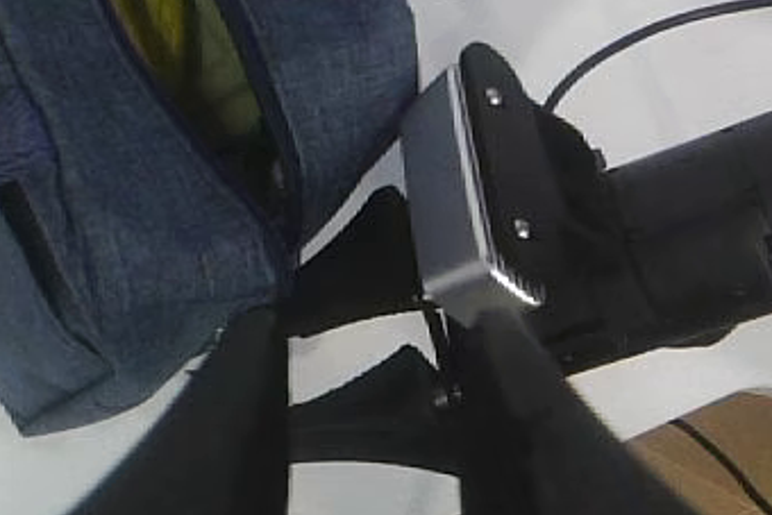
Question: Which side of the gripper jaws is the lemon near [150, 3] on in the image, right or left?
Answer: left

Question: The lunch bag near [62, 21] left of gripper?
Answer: yes

